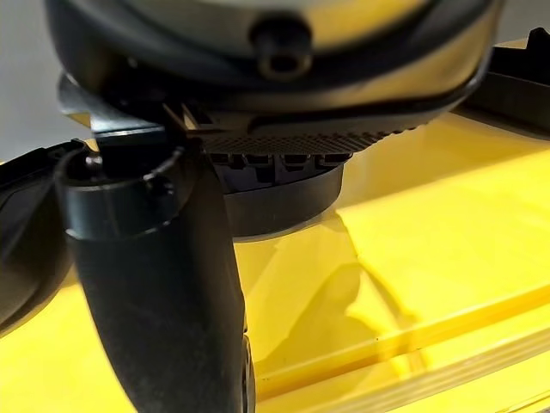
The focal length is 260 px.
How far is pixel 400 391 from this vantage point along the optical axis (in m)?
0.098

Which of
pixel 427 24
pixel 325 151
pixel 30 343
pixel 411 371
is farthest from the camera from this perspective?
pixel 30 343

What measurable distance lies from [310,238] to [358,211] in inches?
1.55

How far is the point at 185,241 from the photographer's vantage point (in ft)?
0.149

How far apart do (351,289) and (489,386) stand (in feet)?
0.198

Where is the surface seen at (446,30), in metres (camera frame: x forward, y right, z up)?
(0.044, 0.029, 0.031)

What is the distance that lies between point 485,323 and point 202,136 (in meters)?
0.137

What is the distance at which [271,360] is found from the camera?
11.3 cm

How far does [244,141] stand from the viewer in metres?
0.065

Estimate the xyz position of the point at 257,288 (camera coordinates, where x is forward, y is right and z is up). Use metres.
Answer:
(0.141, -0.009, -0.040)

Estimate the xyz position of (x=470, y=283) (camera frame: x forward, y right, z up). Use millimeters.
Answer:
(122, 93, -32)

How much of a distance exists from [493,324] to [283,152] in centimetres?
11.6

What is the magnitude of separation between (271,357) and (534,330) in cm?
10.9

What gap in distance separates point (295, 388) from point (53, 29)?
131 mm

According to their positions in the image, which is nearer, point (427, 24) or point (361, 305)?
point (427, 24)

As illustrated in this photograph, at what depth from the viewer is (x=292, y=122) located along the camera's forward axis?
57 millimetres

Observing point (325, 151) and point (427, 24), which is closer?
point (427, 24)

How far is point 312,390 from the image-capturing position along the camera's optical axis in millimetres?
105

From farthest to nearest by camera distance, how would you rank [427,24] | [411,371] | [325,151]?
[411,371], [325,151], [427,24]

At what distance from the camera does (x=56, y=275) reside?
0.176m

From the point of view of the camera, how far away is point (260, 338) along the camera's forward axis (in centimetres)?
12.1

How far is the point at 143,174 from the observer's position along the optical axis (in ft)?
0.137

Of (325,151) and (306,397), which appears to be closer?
(325,151)
